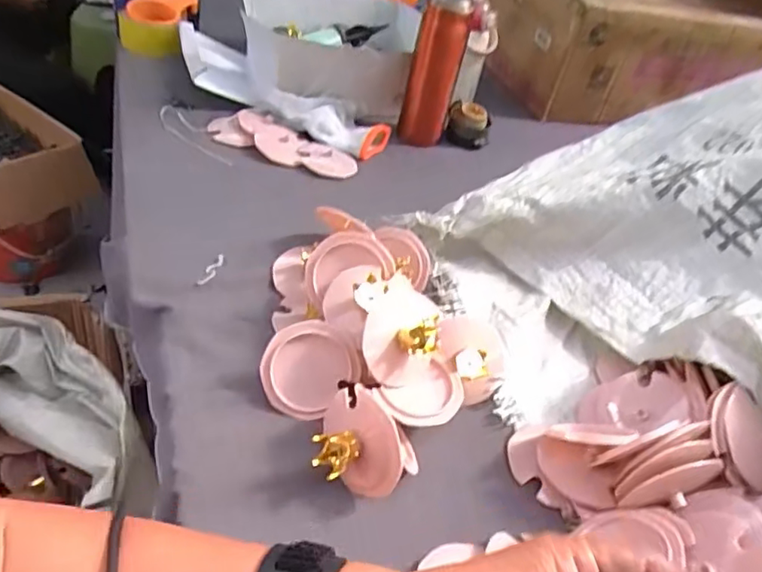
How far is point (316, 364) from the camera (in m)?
0.468
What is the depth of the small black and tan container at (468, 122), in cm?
89.3
